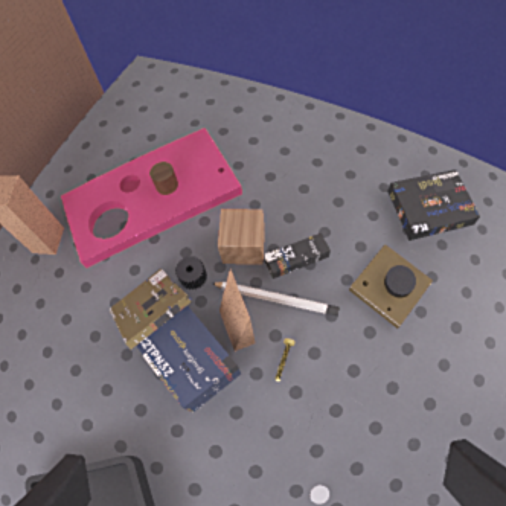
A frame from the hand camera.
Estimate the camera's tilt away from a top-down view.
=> roughly 26°
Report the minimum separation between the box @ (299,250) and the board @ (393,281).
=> roughly 4.1 centimetres
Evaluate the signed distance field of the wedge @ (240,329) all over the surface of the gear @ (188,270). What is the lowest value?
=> roughly 3.4 centimetres
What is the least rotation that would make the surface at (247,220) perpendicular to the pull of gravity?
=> roughly 0°
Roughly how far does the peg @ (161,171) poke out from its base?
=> roughly 3.0 centimetres
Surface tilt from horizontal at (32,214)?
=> roughly 90°
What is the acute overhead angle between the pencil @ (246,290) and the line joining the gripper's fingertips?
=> roughly 17°
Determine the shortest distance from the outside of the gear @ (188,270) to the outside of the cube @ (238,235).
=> roughly 2.1 centimetres
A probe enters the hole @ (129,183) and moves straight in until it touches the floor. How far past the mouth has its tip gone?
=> roughly 1.3 centimetres
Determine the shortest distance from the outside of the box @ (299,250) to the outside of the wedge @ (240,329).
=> roughly 4.5 centimetres
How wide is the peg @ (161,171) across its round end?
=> roughly 2.9 centimetres
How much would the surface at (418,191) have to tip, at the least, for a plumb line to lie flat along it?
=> roughly 90°
